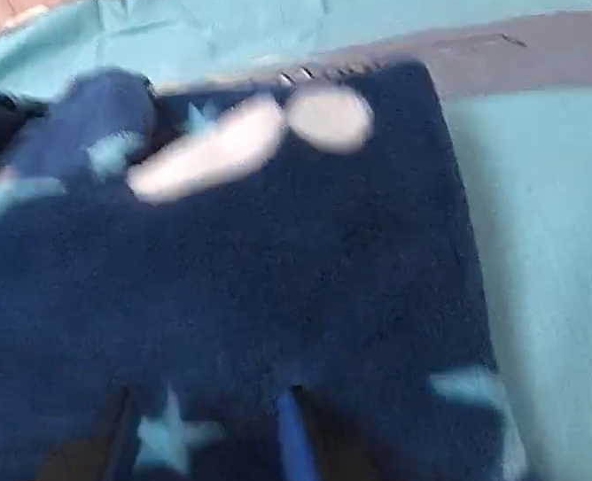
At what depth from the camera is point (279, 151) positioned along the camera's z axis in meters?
0.174

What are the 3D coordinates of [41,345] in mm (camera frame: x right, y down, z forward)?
(-69, 29, 135)

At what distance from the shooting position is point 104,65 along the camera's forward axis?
1.773ft

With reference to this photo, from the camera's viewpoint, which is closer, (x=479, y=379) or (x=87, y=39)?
(x=479, y=379)

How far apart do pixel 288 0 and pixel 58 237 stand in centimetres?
46.5

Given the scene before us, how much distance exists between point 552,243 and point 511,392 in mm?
59

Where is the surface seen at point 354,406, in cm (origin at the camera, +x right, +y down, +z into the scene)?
(1.4, 3.7, 11.9)

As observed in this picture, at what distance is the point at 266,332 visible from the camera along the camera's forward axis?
13.4 cm

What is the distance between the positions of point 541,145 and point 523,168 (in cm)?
1.8

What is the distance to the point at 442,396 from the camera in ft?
0.390

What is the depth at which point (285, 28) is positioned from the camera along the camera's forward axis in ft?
1.703

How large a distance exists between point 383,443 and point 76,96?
0.746ft

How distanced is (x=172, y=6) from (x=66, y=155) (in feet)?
1.372

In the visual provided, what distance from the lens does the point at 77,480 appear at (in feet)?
0.260

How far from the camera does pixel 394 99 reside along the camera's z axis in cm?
18.9

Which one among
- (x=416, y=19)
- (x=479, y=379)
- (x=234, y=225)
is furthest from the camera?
(x=416, y=19)

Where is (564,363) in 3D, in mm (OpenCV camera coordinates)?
(79, 34, 142)

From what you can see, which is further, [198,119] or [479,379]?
[198,119]

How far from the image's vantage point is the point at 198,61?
51.9 centimetres

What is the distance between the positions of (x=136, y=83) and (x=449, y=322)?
0.186 m

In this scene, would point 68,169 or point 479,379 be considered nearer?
point 479,379

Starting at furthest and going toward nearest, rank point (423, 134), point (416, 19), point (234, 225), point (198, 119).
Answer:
point (416, 19) → point (198, 119) → point (423, 134) → point (234, 225)

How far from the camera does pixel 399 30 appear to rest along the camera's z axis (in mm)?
461
